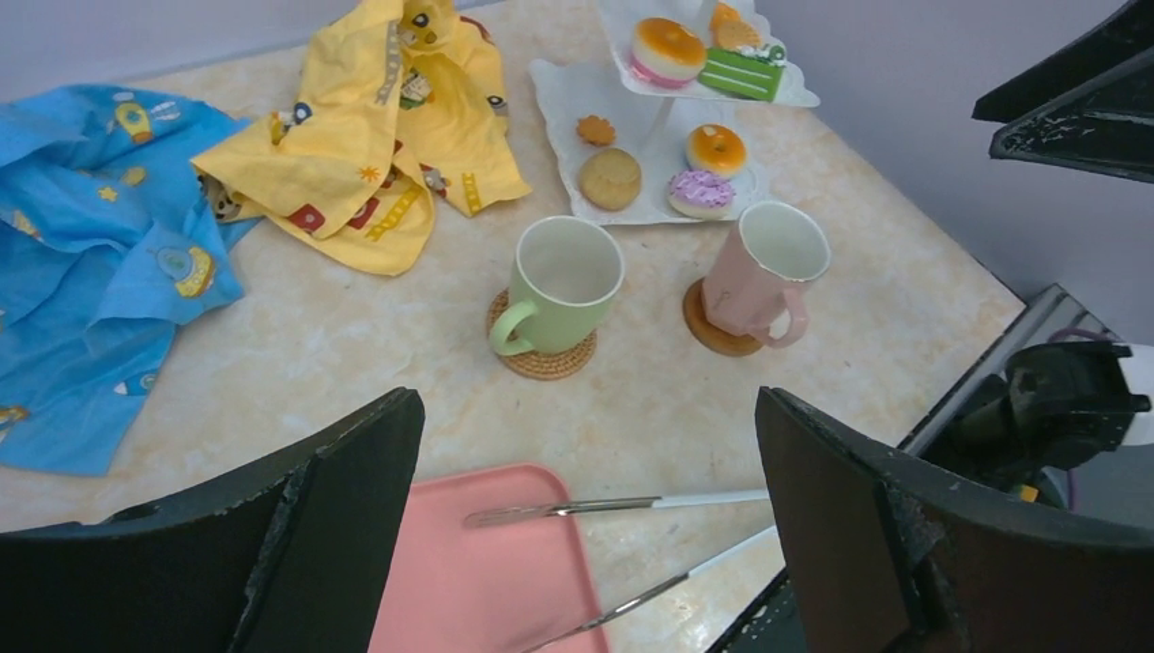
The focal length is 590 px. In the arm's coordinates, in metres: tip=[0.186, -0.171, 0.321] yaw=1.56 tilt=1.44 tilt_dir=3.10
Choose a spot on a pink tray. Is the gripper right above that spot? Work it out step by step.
Pink tray: at (490, 585)
Spot straight below the gripper: (487, 590)
Error right in the picture ≈ 0.002 m
Error up in the picture ≈ 0.003 m
Picture right, in the arm's axes = (cos(yaw), sin(yaw)) = (cos(1.56), sin(1.56)) = (0.011, 1.000)
Picture up, in the arm's axes = (-sin(yaw), cos(yaw)) = (-1.000, 0.011)
Move = error right × picture right + error up × picture up = 0.002 × (0.011, 1.000) + 0.003 × (-1.000, 0.011) = (-0.003, 0.002) m
New position = tip + move = (0.186, -0.171) + (-0.003, 0.002) = (0.183, -0.169) m
Length of the move = √((-0.003)² + 0.002²) = 0.004 m
Lined up (within 0.02 m)? 0.004 < 0.02, so yes
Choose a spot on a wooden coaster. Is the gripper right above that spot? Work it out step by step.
Wooden coaster: at (539, 366)
Spot straight below the gripper: (487, 590)
Error right in the picture ≈ 0.027 m
Error up in the picture ≈ 0.176 m
Picture right, in the arm's axes = (cos(yaw), sin(yaw)) = (cos(1.56), sin(1.56)) = (0.011, 1.000)
Picture up, in the arm's axes = (-sin(yaw), cos(yaw)) = (-1.000, 0.011)
Move = error right × picture right + error up × picture up = 0.027 × (0.011, 1.000) + 0.176 × (-1.000, 0.011) = (-0.176, 0.029) m
New position = tip + move = (0.186, -0.171) + (-0.176, 0.029) = (0.010, -0.142) m
Length of the move = √((-0.176)² + 0.029²) = 0.178 m
Lined up (within 0.02 m)? 0.178 ≥ 0.02, so no
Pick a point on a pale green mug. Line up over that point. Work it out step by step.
Pale green mug: at (566, 259)
Spot straight below the gripper: (487, 590)
Error right in the picture ≈ 0.035 m
Error up in the picture ≈ 0.240 m
Picture right, in the arm's axes = (cos(yaw), sin(yaw)) = (cos(1.56), sin(1.56)) = (0.011, 1.000)
Picture up, in the arm's axes = (-sin(yaw), cos(yaw)) = (-1.000, 0.011)
Move = error right × picture right + error up × picture up = 0.035 × (0.011, 1.000) + 0.240 × (-1.000, 0.011) = (-0.240, 0.038) m
New position = tip + move = (0.186, -0.171) + (-0.240, 0.038) = (-0.054, -0.133) m
Length of the move = √((-0.240)² + 0.038²) = 0.243 m
Lined up already (within 0.02 m)? 0.243 ≥ 0.02, so no
